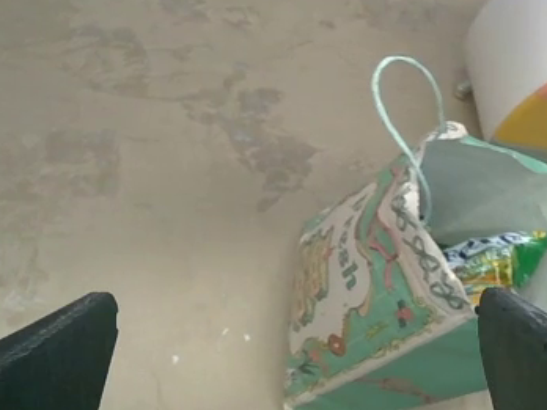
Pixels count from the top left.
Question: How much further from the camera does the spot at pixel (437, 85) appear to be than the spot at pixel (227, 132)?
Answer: The spot at pixel (437, 85) sits 12.7cm further back.

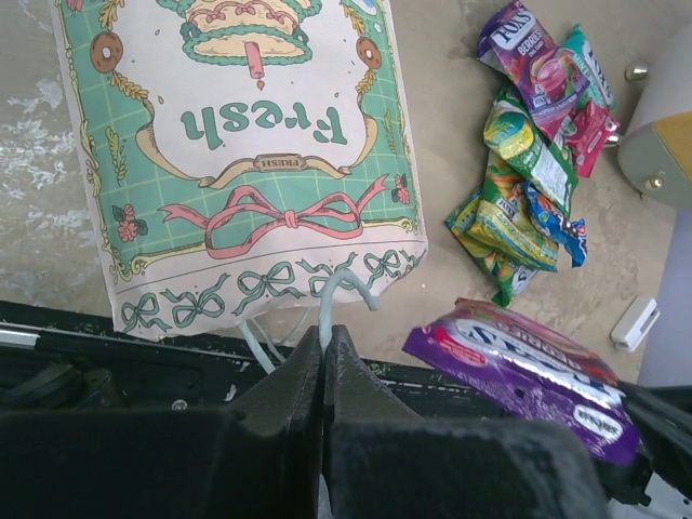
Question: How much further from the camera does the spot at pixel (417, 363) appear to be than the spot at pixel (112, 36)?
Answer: The spot at pixel (417, 363) sits 30.8cm further back.

